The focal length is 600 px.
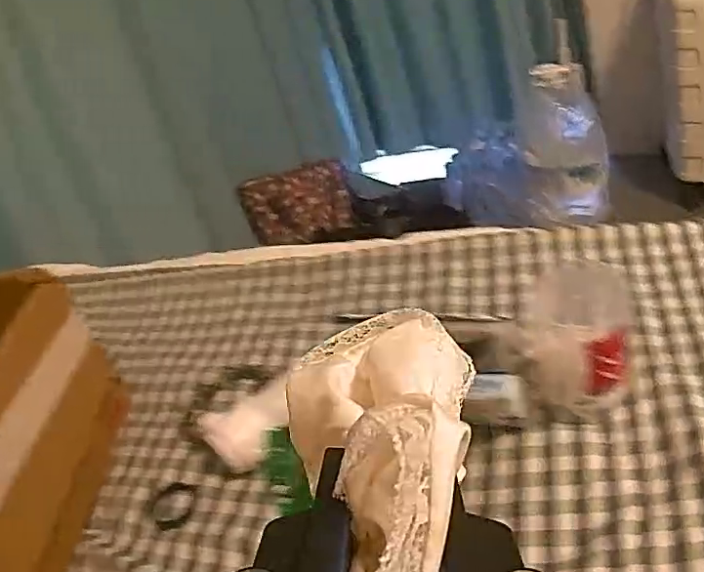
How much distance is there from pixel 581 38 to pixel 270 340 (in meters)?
1.671

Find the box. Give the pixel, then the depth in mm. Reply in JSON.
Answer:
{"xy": [37, 399], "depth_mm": 375}

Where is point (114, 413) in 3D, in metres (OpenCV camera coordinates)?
(-0.198, 0.104, 0.466)

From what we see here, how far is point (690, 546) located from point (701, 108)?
1.456 metres

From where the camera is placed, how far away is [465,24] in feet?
6.116

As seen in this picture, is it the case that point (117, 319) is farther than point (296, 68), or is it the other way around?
point (296, 68)

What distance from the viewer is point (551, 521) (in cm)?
30.3

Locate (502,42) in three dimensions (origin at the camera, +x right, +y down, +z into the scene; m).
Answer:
(0.490, -0.816, 1.845)

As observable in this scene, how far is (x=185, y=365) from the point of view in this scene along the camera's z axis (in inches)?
20.27

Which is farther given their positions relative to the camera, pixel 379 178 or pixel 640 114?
pixel 379 178

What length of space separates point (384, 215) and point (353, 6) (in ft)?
2.562

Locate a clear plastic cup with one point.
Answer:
(578, 350)

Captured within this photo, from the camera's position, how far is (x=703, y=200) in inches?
59.10

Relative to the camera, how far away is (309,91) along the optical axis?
6.403 ft

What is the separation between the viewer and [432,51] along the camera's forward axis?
76.86 inches

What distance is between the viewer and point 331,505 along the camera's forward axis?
95 millimetres

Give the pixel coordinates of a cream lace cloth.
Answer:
(401, 409)

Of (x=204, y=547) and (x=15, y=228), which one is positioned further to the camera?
(x=15, y=228)

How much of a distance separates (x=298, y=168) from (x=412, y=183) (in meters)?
0.381

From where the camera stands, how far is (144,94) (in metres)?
1.243
